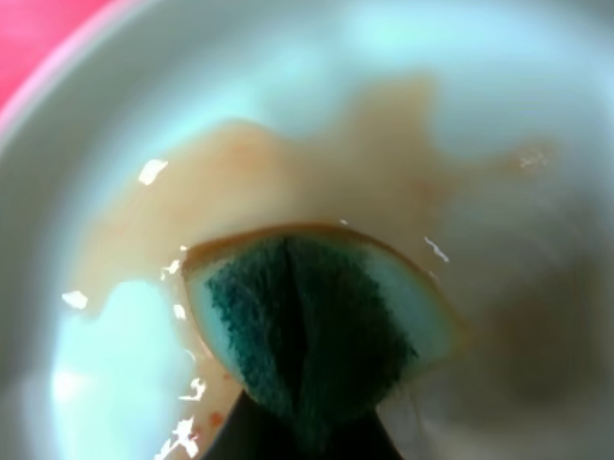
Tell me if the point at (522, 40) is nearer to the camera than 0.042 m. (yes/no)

no

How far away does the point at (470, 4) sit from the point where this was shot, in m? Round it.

It's 0.08 m away.

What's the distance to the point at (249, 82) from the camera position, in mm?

81 mm, roughly.

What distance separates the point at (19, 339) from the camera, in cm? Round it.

I'd say 9 cm.

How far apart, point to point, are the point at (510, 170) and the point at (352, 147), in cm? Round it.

Just about 3 cm.

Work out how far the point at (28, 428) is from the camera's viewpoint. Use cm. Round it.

Close to 9 cm.

